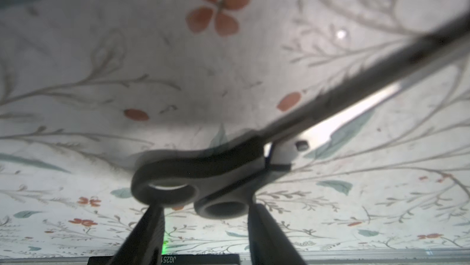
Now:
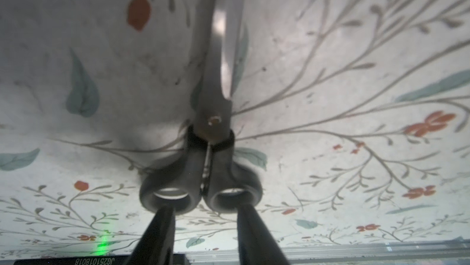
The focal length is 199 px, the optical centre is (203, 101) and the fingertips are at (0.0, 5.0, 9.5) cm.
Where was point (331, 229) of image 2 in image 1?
[390, 237]
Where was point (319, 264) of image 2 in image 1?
[369, 264]
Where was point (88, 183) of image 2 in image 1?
[184, 205]
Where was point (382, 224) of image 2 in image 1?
[446, 233]
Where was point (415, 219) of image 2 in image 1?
out of view
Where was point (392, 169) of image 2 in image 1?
out of view
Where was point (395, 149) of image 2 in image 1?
out of view
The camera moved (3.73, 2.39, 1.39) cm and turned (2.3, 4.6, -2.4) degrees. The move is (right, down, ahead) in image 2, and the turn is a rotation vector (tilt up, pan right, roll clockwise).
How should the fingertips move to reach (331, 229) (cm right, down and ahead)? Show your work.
In image 1: (390, 237)
Lens distortion: small
With the camera's turn undone = (390, 237) rotated by (-2.3, -4.6, 2.4) degrees = (361, 246)
Disparity in x = 361 - 331 = 30 px
Pixels from centre = 361 - 203 = 158 px
Depth = (focal length · move right - pixels from centre · move ahead) / disparity = (199 · 3.73 - 158 · 1.39) / 30 = (742.27 - 219.62) / 30 = 522.65 / 30 = 17.4 cm
Right of the camera ≈ 11.2 cm
Down from the camera ≈ 10.5 cm
From the fingertips = (right, down, depth) - fingertips = (11.2, 10.5, 17.4) - (0.0, 5.0, 9.5) = (11.2, 5.5, 7.9) cm
Would the fingertips close on that exact spot? no
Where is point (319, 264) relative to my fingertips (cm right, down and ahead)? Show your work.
In image 1: (369, 264)
Lens distortion: small
With the camera's turn undone = (369, 264) rotated by (-2.3, -4.6, 2.4) degrees = (342, 274)
Disparity in x = 342 - 319 = 23 px
Pixels from centre = 342 - 203 = 139 px
Depth = (focal length · move right - pixels from centre · move ahead) / disparity = (199 · 3.73 - 139 · 1.39) / 23 = (742.27 - 193.21) / 23 = 549.06 / 23 = 23.9 cm
Right of the camera ≈ 14.0 cm
Down from the camera ≈ 18.4 cm
From the fingertips = (right, down, depth) - fingertips = (14.0, 18.4, 23.9) - (0.0, 5.0, 9.5) = (14.0, 13.4, 14.4) cm
Would the fingertips close on that exact spot? no
